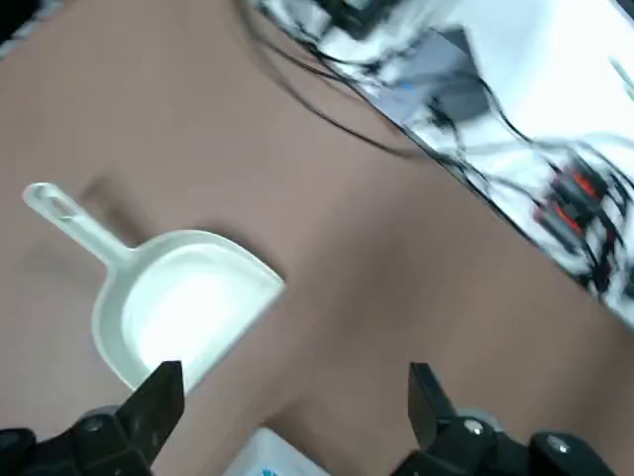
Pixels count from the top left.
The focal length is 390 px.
Lateral offset, tool tip to the dustpan at (179, 308), in inches? Tell me briefly. -> About 7.5 inches left.
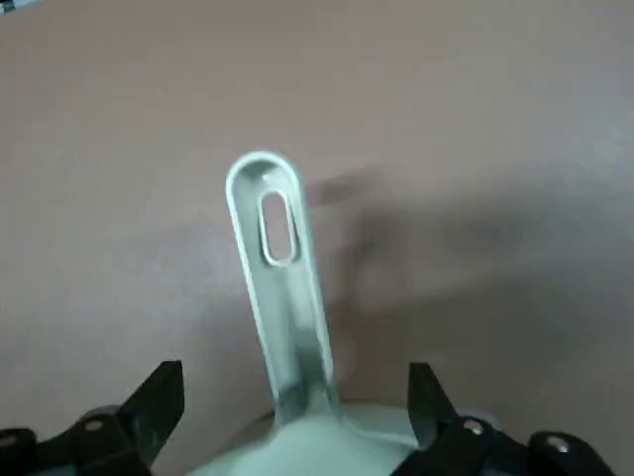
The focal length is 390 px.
Lateral offset, tool tip to the dustpan at (308, 452), in inches? Tell me briefly. -> About 0.1 inches right.
